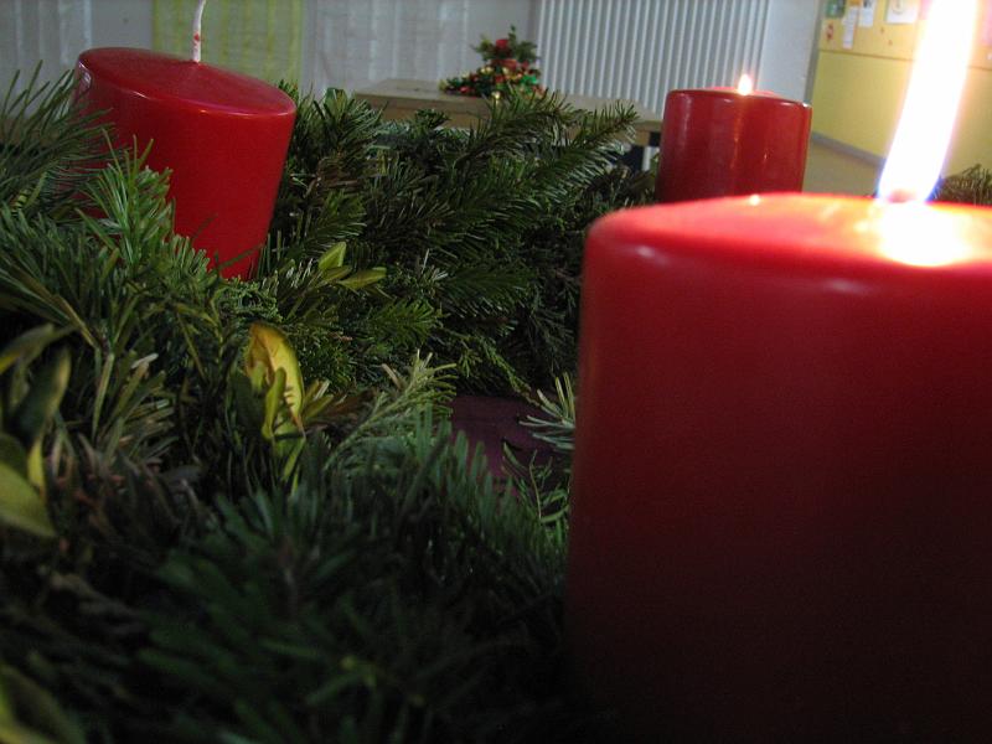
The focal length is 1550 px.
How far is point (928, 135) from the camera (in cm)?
48.4
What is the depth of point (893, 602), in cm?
44.4
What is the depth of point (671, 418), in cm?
44.4
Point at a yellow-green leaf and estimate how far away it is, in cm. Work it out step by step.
Position in the image: (42, 399)
Endpoints: (21, 443), (67, 350)
Apparent size = sqrt((67 - 21)^2 + (443 - 350)^2) = 104 px
Actual size ≈ 3.0 cm
Distance from the camera = focal length * actual size / apparent size = 1550 * 3.0 / 104 = 44.7 cm
